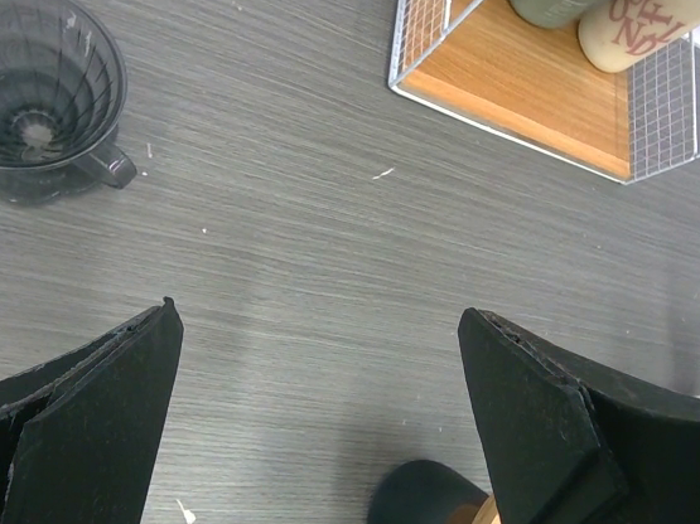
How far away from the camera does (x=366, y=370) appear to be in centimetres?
37.8

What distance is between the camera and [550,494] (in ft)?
0.306

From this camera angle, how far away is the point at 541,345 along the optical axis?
0.359 feet

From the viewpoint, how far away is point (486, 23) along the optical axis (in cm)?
49.0

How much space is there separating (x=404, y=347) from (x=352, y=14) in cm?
29.3

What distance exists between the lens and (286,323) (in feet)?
1.174

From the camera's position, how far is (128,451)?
4.21 inches

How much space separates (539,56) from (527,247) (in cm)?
20.5

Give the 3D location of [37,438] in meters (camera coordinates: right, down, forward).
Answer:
(-0.048, 0.027, 0.073)

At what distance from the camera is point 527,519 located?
0.104 m

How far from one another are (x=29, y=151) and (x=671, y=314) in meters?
0.615

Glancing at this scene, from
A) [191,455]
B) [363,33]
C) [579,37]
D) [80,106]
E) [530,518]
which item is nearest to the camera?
[530,518]

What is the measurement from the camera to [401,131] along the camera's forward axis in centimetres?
43.6

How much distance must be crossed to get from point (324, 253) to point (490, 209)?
17.4 centimetres

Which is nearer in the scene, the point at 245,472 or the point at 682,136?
the point at 245,472

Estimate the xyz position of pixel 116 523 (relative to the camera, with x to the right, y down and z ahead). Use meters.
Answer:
(-0.049, 0.055, 0.101)

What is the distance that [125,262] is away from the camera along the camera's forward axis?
318 mm

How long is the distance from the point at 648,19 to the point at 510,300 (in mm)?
306

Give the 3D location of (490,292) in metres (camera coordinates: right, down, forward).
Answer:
(0.124, 0.027, 0.443)

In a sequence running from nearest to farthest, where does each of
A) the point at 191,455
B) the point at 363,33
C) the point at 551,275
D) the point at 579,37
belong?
the point at 191,455, the point at 363,33, the point at 551,275, the point at 579,37

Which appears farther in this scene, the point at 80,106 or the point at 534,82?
the point at 534,82

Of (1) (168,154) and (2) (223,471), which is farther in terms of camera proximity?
(1) (168,154)

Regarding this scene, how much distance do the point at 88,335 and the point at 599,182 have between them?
508 mm
